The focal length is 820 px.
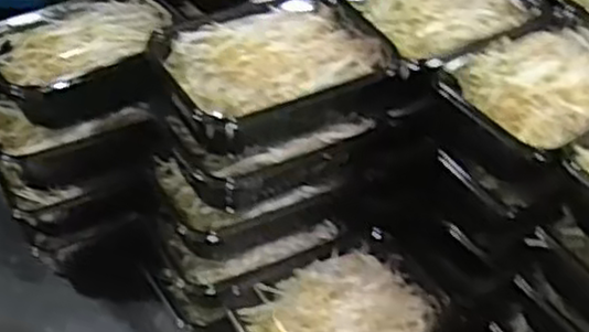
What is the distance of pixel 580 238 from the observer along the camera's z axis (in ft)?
2.091

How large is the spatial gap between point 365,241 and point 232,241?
130 mm

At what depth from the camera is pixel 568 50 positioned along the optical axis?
2.271ft

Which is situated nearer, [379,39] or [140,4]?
[379,39]

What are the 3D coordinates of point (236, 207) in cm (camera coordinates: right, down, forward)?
(-4.9, 3.5, 68.9)

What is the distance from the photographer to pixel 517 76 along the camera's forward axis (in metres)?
0.667

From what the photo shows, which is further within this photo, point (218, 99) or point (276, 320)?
point (276, 320)

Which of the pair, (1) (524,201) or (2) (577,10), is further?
(2) (577,10)

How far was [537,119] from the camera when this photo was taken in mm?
642

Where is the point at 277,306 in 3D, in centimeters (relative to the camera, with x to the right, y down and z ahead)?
(-1.5, 12.1, 70.5)

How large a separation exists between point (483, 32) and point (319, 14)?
0.144 m

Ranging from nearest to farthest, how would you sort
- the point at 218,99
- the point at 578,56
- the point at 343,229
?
the point at 218,99, the point at 578,56, the point at 343,229

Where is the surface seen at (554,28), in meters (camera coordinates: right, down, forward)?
(0.224, -0.119, 0.719)

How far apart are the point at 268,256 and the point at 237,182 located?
13.3cm

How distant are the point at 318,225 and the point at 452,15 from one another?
22.9 cm

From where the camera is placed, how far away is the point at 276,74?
0.627m

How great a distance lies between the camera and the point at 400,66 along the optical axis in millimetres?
696

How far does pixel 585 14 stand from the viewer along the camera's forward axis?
0.739 meters

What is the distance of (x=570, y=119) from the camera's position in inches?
25.28

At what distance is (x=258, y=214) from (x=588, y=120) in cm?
27.3

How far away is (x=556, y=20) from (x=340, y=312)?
12.46 inches

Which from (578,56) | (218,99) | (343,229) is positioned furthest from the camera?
(343,229)

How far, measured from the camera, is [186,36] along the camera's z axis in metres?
0.652
